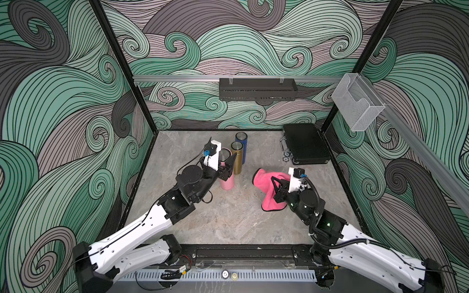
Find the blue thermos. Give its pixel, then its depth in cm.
(241, 137), 90.2 cm
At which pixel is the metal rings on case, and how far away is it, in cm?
(288, 156), 109.2 cm
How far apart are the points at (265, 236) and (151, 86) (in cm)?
99.6
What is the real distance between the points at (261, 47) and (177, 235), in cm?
97.3
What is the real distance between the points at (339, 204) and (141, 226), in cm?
90.6
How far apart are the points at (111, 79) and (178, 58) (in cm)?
33.2
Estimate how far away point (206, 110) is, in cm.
117.5
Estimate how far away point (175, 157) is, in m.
1.096
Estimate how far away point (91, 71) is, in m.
0.721
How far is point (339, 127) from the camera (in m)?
1.105
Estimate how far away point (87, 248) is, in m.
0.418
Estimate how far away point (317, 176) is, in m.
0.999
